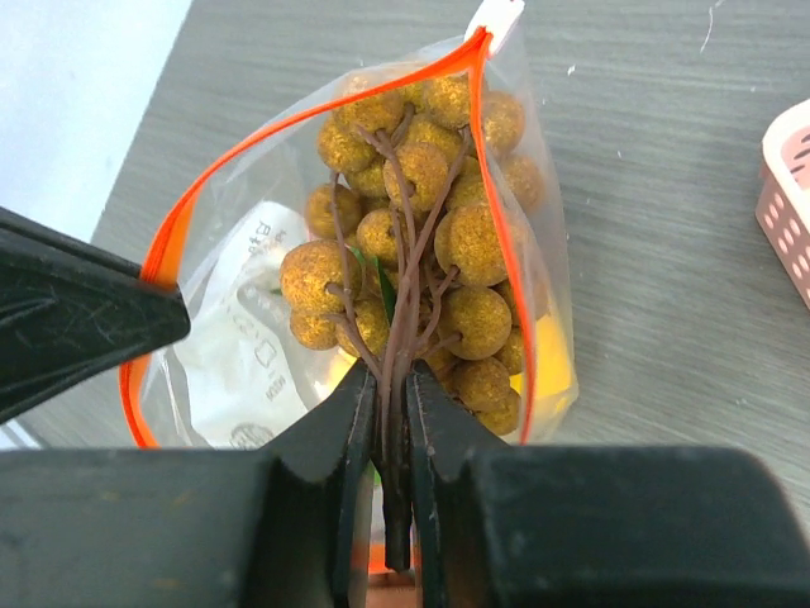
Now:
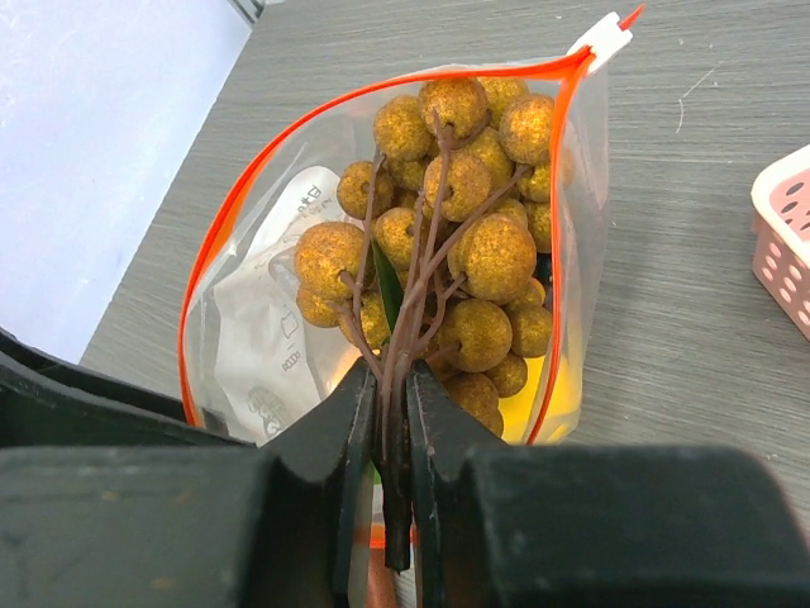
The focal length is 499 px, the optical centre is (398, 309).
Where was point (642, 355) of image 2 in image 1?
[630, 296]
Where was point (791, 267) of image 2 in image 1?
[792, 221]
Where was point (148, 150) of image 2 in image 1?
[130, 43]
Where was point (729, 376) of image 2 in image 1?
[713, 322]
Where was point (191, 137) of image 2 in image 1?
[176, 28]
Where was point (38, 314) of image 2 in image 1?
hidden
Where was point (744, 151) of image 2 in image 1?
[771, 77]
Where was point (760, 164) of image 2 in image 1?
[785, 93]
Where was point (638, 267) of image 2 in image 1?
[638, 204]
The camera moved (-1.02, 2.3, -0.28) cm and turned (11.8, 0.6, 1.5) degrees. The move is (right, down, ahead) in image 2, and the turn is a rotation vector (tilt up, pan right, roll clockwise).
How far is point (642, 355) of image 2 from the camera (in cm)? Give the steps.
Match in image 1: (630, 296)
Lens distortion: small
Without the rotation = (630, 296) rotated by (-11.8, -0.6, -1.5) degrees = (628, 393)
Disparity in y = 393 - 355 = 38 px
Pixels from centre = 393 - 309 = 84 px
Depth = (focal length * move down - pixels from centre * move ahead) / disparity = (499 * 2.3 - 84 * (-0.28)) / 38 = (1147.7 - (-23.52)) / 38 = 1171.22 / 38 = 30.8 cm
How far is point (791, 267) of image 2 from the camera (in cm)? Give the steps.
Match in image 1: (792, 221)
Lens distortion: small
Without the rotation = (792, 221) rotated by (-11.8, -0.6, -1.5) degrees = (776, 315)
Disparity in y = 315 - 267 = 48 px
Pixels from centre = 315 - 309 = 6 px
Depth = (focal length * move down - pixels from centre * move ahead) / disparity = (499 * 2.3 - 6 * (-0.28)) / 48 = (1147.7 - (-1.68)) / 48 = 1149.38 / 48 = 23.9 cm
